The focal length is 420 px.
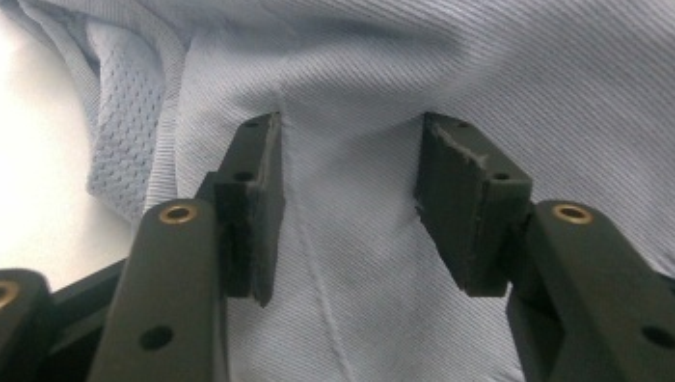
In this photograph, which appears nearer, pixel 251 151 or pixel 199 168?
pixel 251 151

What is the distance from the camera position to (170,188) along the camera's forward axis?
0.117 meters

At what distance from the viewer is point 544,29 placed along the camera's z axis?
0.099 meters

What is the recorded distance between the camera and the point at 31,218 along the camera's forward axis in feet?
0.442

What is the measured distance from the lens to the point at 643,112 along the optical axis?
108 mm

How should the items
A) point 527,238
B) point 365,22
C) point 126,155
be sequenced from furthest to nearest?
1. point 126,155
2. point 365,22
3. point 527,238

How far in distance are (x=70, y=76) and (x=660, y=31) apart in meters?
0.194

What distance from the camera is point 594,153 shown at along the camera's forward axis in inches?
4.42

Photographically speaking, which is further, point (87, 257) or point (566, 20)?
point (87, 257)

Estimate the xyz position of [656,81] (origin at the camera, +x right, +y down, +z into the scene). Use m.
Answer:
(0.078, -0.027, 0.104)

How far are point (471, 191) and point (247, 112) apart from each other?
5.8 cm

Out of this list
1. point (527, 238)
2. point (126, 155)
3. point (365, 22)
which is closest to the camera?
point (527, 238)

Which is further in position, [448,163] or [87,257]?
[87,257]

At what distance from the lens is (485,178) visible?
80 millimetres

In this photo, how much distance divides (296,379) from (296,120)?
6.8 cm

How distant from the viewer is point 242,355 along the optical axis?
10.9 cm

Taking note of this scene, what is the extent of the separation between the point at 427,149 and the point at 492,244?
33 mm

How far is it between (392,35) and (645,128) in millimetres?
70

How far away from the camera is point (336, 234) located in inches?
4.50

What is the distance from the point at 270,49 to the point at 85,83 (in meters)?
0.082

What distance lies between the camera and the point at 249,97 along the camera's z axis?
0.106 metres

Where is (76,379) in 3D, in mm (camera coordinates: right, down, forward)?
(-39, 28, 61)

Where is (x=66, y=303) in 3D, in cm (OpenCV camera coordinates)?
(-4.2, 1.7, 6.3)
